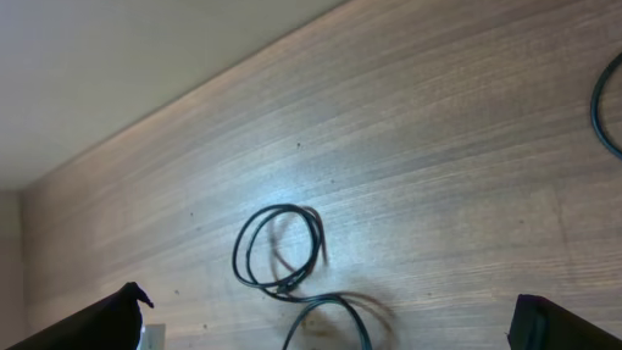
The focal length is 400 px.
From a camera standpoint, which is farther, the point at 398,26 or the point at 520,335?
the point at 398,26

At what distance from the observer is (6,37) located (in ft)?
1.53

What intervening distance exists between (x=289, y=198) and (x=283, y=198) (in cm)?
1.0

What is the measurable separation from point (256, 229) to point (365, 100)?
23.7 centimetres

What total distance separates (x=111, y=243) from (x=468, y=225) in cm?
65.5

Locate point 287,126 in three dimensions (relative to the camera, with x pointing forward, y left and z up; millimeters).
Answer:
(546, 32, 67)

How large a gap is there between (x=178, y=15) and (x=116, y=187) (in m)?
0.41

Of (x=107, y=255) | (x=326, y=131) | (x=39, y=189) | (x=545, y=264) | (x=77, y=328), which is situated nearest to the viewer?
(x=77, y=328)

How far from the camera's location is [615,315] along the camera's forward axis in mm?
333

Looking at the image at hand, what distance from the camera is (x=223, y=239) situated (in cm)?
60.3

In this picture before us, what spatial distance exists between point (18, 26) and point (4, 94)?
18.1 cm

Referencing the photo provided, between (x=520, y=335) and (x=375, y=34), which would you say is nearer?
(x=520, y=335)

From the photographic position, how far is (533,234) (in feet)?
1.22

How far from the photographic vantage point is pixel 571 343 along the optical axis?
0.237 ft

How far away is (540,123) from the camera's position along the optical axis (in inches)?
14.66

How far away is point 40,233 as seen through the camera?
92.7cm

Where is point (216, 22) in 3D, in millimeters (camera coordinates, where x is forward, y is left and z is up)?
(505, 119, 194)

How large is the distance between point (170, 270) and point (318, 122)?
364 millimetres

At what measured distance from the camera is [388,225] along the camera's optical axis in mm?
456

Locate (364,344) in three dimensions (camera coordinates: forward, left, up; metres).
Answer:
(0.462, -0.063, -0.198)

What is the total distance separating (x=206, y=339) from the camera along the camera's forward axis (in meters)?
0.61

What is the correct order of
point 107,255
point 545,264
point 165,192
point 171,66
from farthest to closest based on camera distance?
1. point 107,255
2. point 165,192
3. point 171,66
4. point 545,264

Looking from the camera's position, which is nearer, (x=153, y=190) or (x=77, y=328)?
(x=77, y=328)
